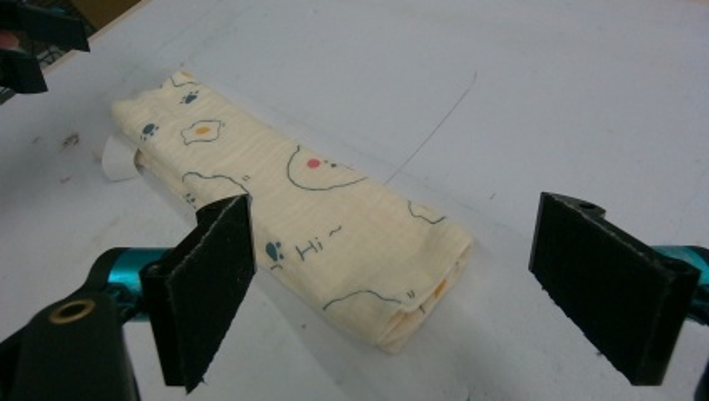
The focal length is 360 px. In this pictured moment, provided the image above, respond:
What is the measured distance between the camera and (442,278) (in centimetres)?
15.7

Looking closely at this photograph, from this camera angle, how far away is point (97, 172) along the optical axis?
11.84 inches

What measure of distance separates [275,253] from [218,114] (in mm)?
135

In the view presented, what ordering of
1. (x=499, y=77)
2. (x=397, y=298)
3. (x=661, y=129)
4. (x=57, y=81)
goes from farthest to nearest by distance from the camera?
(x=57, y=81) → (x=499, y=77) → (x=661, y=129) → (x=397, y=298)

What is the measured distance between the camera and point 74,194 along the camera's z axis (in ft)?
0.962

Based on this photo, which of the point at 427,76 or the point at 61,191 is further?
the point at 61,191

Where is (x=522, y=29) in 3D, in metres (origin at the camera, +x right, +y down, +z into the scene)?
(0.121, -0.123, 0.259)

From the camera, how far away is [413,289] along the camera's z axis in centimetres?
15.2

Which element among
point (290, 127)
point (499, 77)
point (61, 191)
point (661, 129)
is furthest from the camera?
point (61, 191)

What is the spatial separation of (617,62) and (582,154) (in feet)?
0.249

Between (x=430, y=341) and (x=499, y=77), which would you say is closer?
(x=430, y=341)

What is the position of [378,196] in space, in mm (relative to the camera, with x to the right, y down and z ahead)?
(13, -2, 189)

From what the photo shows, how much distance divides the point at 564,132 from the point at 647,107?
45 millimetres

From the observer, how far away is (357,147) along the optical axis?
0.238 meters

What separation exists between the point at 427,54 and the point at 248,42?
184mm

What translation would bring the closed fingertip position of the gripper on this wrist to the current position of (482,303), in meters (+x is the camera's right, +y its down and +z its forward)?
(0.050, 0.041, 0.053)

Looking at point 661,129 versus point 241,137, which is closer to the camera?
point 661,129

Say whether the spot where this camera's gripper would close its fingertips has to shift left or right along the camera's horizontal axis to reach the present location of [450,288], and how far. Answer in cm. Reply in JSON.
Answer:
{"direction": "right", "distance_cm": 3.7}

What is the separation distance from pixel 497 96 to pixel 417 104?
0.167 ft

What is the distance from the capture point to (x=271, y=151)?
8.89 inches

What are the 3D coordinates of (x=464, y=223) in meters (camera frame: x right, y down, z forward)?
(0.057, 0.012, 0.190)

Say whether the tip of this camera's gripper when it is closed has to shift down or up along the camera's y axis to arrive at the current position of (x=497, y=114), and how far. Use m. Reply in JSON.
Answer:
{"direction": "up", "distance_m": 0.059}

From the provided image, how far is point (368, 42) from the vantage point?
300 mm

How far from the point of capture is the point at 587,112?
8.14 inches

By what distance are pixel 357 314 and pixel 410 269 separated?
0.103ft

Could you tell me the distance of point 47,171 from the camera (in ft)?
1.057

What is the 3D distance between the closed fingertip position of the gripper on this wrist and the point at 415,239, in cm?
6.3
